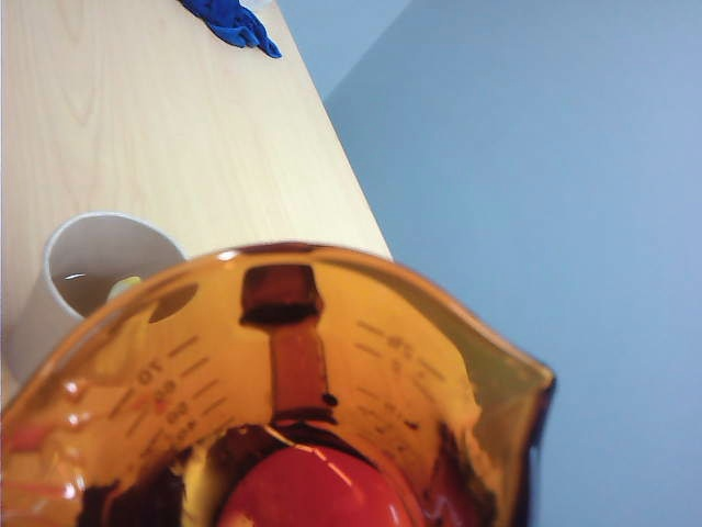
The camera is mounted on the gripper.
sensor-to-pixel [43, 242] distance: 0.34 m.
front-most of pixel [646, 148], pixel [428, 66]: Pixel [646, 148].
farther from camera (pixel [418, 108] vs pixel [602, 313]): Pixel [418, 108].
